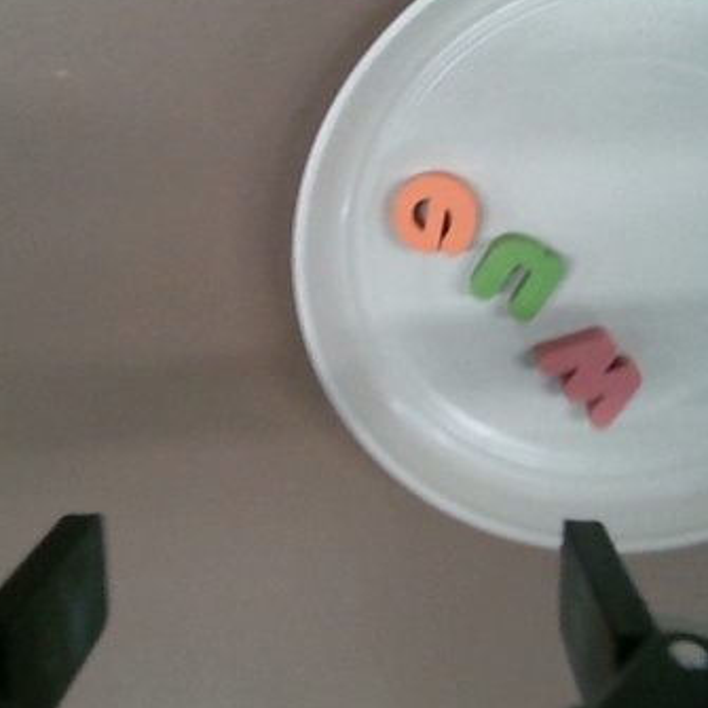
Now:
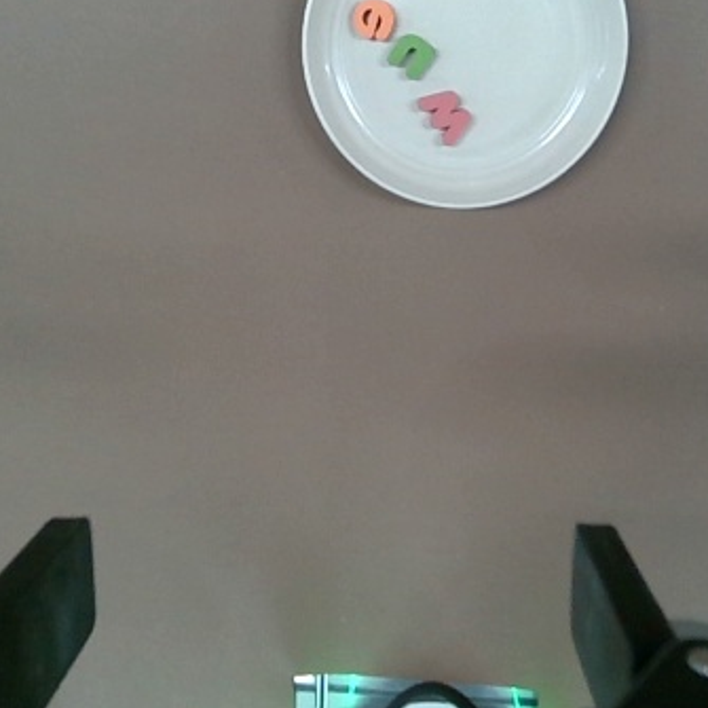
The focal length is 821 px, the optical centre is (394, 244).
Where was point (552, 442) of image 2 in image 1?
out of view
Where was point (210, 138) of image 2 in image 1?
[145, 436]
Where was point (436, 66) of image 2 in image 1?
[566, 286]
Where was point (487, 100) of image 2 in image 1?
[671, 339]
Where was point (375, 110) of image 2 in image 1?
[451, 377]
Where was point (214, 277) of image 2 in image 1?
[187, 650]
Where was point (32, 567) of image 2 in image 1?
on the gripper
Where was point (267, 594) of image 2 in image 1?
out of view
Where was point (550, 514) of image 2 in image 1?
out of view
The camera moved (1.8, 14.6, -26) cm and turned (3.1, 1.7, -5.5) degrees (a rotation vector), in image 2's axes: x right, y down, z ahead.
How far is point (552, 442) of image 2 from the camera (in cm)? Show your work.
Match in image 1: out of view, so can't triangulate
Estimated depth ≈ 58.9 cm
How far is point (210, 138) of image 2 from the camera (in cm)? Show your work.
Match in image 1: (145, 436)
Lens distortion: small
Without the rotation = (145, 436) rotated by (-3.1, -1.7, 5.5) degrees = (95, 459)
Disparity in y = 459 - 138 = 321 px
Pixels from centre = 459 - 244 = 215 px
Depth = (focal length × move down - pixels from centre × move ahead) / disparity = (821 × 14.6 - 215 × (-26)) / 321 = (11986.6 - (-5590)) / 321 = 17576.6 / 321 = 54.8 cm
